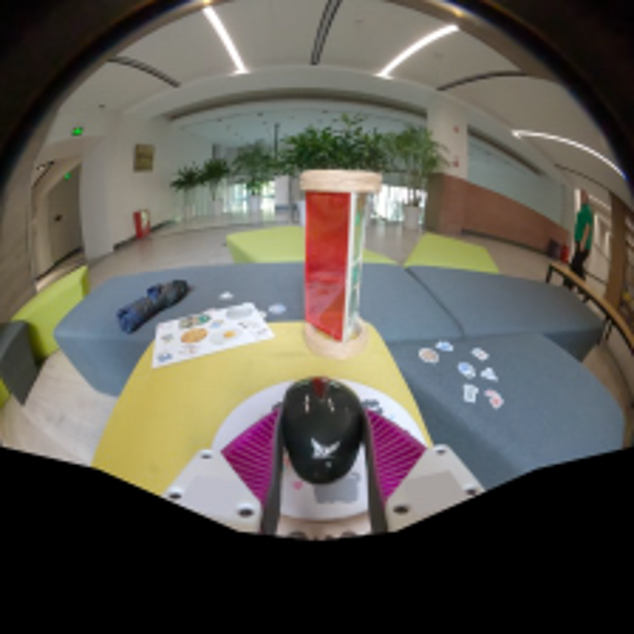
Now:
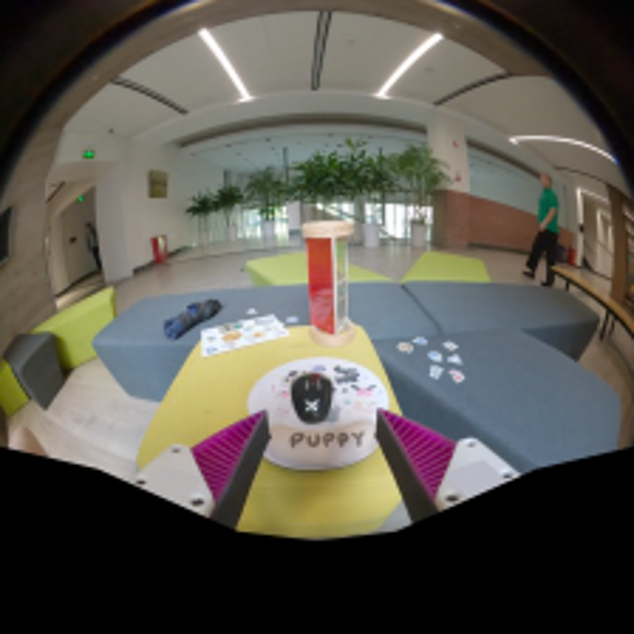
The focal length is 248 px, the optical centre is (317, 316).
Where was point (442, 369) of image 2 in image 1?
[477, 389]
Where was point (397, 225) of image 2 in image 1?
[388, 205]
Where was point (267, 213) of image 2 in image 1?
[254, 188]
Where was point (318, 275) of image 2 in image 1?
[322, 252]
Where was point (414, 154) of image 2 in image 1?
[413, 134]
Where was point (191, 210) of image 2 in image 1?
[175, 184]
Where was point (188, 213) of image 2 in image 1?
[172, 187]
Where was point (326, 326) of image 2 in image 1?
[329, 328]
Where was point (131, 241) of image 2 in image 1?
[113, 217]
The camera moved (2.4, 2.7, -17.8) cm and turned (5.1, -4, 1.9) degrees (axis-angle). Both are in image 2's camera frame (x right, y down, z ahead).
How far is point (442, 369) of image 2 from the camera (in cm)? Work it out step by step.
Same point in image 1: (477, 389)
Lens distortion: too large to triangulate
Depth ≈ 49.4 cm
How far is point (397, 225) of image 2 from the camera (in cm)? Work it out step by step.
Same point in image 1: (388, 205)
Lens distortion: too large to triangulate
Depth ≈ 507.9 cm
